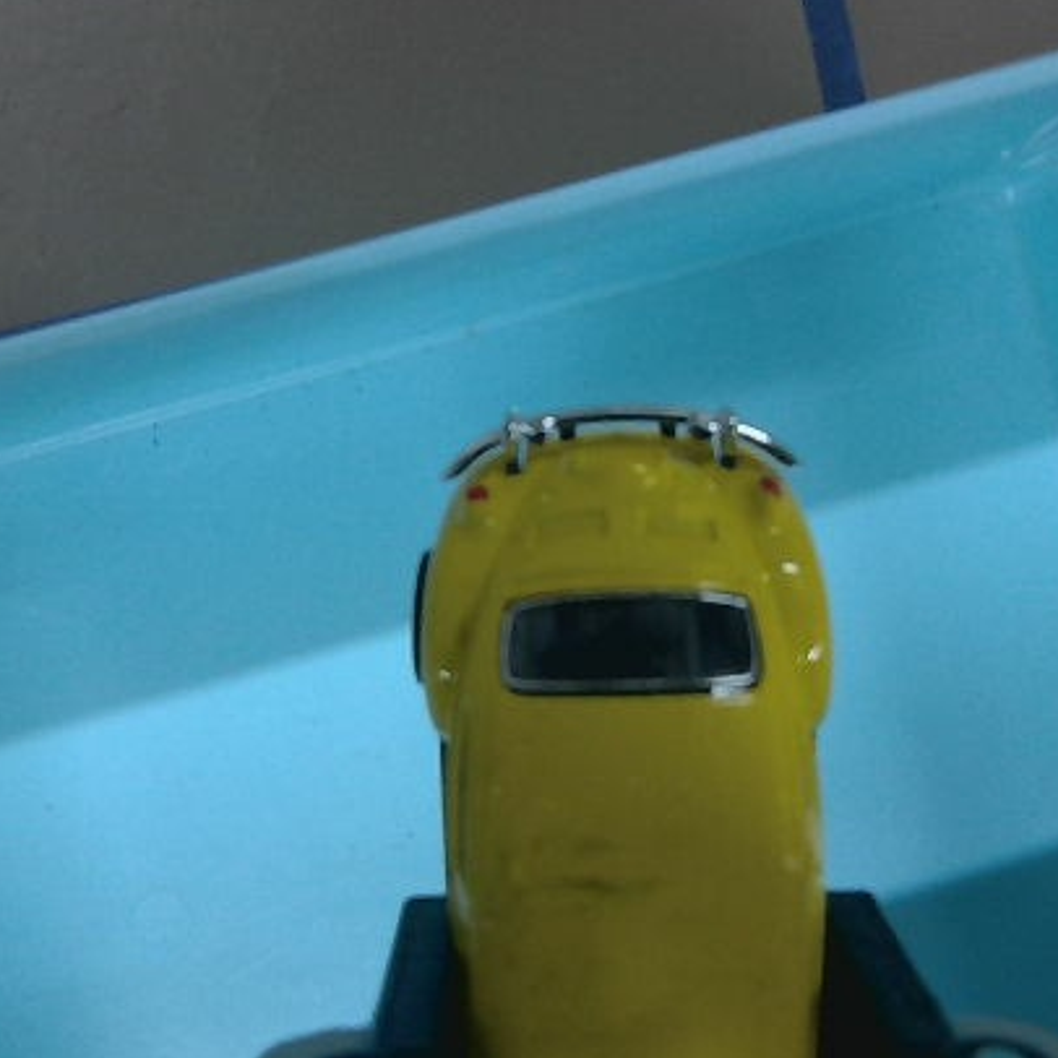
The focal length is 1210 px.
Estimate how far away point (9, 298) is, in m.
0.269
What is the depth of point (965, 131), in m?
0.205
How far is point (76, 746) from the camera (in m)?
0.277
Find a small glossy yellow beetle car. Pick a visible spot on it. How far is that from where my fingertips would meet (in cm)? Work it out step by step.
Where the fingertips would meet: at (636, 962), depth ≈ 16.0 cm
Small glossy yellow beetle car: at (626, 642), depth ≈ 13.5 cm
Ahead = object depth - fingertip depth = 13.5 - 16.0 = -2.5 cm
Right of the fingertips ≈ -0.3 cm
Down from the fingertips ≈ -4.5 cm
Straight-line distance = √(ahead² + right² + down²) = √((-2.5)² + (-0.3)² + (-4.5)²) = 5.2 cm
